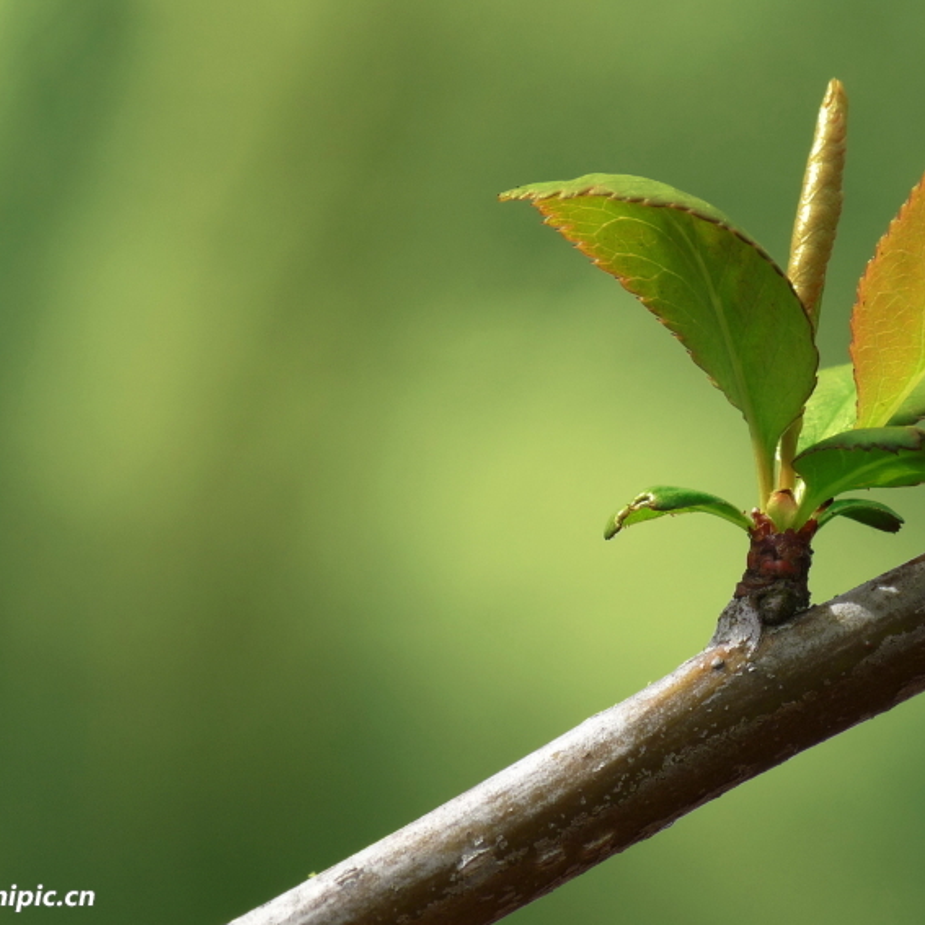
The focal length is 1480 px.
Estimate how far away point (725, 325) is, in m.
0.117
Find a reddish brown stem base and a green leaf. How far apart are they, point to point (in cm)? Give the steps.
Reddish brown stem base: pixel (769, 581), depth ~ 11.8 cm
Green leaf: pixel (697, 291), depth ~ 11.6 cm
Difference in the image plane ~ 2.4 cm
Depth difference = 11.8 - 11.6 = 0.2 cm
Distance = sqrt(difference in the image plane**2 + depth difference**2) = sqrt(2.4**2 + 0.2**2) = 2.4 cm
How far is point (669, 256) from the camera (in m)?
0.115
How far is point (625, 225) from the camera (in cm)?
11.3
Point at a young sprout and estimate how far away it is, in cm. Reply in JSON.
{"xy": [785, 310], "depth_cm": 11.3}
